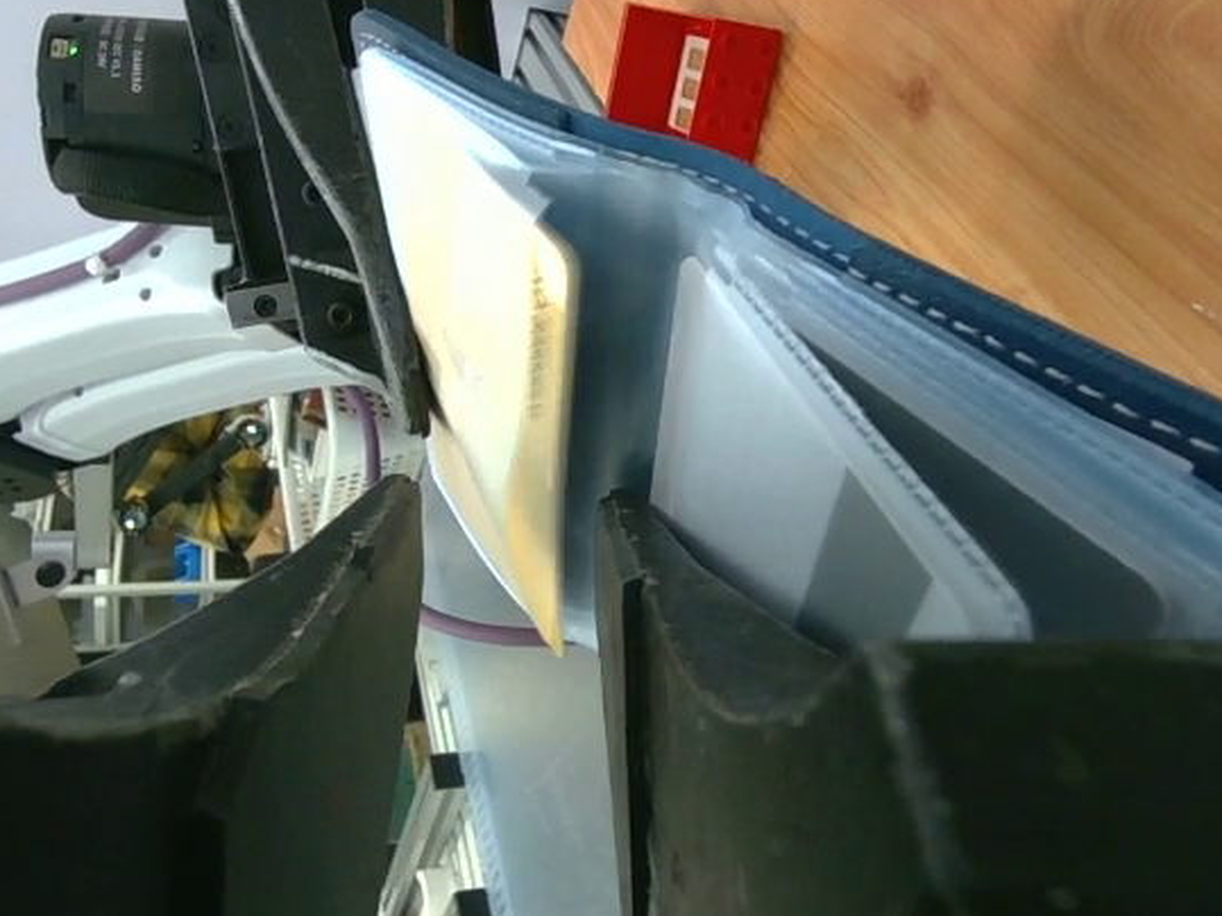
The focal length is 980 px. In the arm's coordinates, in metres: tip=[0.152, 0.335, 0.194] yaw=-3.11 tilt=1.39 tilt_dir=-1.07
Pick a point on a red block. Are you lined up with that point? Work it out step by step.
Red block: at (692, 78)
Where the gripper would land, going straight down: (525, 498)
Gap right in the picture: about -0.192 m, after correcting for the viewing angle (in raw pixels, the point is right of the landing spot)
Gap up in the picture: about 0.196 m
Picture right, in the arm's axes = (cos(yaw), sin(yaw)) = (cos(-3.11), sin(-3.11)) = (-1.000, -0.032)
Picture up, in the arm's axes = (-sin(yaw), cos(yaw)) = (0.032, -1.000)
Move = gap right * picture right + gap up * picture up = -0.192 * (-1.000, -0.032) + 0.196 * (0.032, -1.000) = (0.198, -0.190) m
Target = tip + move = (0.152, 0.335) + (0.198, -0.190) = (0.350, 0.145) m
Distance to move = sqrt(0.198^2 + (-0.190)^2) = 0.274 m
Lined up (within 0.02 m)? 0.274 >= 0.02, so no
